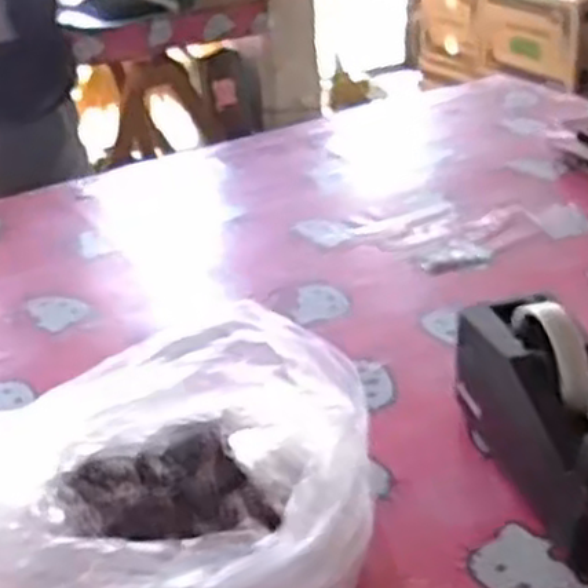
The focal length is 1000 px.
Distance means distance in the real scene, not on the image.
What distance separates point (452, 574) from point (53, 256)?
633 mm

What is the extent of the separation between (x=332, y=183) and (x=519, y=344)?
0.548 m

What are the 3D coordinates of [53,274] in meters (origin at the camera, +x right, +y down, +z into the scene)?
(-0.264, -0.021, 1.085)

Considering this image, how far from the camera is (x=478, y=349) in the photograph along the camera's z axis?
0.748 meters

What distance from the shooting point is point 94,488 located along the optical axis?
73.6cm

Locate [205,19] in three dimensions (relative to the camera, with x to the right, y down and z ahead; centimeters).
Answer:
(-19.6, -61.2, 221.5)

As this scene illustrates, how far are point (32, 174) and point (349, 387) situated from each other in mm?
1428

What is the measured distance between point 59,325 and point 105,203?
0.303 meters

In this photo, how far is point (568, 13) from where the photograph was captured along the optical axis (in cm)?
271.9

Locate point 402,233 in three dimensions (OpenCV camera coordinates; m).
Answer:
(0.120, -0.067, 1.120)

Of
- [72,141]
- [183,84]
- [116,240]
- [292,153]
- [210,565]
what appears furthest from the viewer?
[183,84]

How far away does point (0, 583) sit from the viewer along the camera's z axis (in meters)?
0.607

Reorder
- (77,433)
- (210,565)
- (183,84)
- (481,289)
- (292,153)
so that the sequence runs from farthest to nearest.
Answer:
1. (183,84)
2. (292,153)
3. (481,289)
4. (77,433)
5. (210,565)

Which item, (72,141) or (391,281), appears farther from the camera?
(72,141)

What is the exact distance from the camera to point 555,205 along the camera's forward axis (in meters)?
1.191

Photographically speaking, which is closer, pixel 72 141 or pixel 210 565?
pixel 210 565

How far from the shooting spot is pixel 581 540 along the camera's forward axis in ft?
2.121

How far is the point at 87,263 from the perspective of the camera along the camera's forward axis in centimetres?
109.9

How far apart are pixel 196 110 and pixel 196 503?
1.869 meters

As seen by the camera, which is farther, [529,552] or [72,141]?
[72,141]

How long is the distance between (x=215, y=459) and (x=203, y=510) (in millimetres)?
62

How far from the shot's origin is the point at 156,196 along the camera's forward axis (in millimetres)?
1244

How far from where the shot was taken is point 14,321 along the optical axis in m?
0.984
